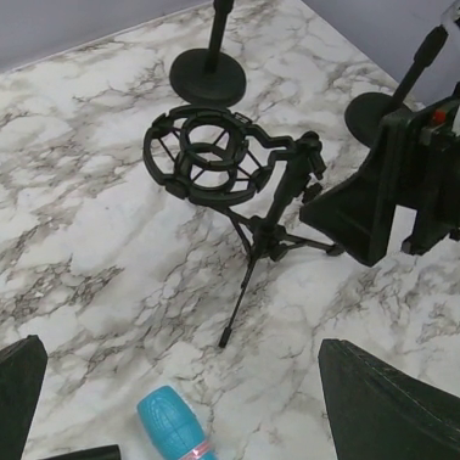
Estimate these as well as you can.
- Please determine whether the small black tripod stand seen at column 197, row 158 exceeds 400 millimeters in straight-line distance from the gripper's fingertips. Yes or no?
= No
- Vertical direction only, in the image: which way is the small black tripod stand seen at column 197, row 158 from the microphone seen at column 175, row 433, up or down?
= up
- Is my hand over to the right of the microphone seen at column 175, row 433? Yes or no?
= Yes
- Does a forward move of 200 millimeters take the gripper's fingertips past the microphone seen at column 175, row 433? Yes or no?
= Yes
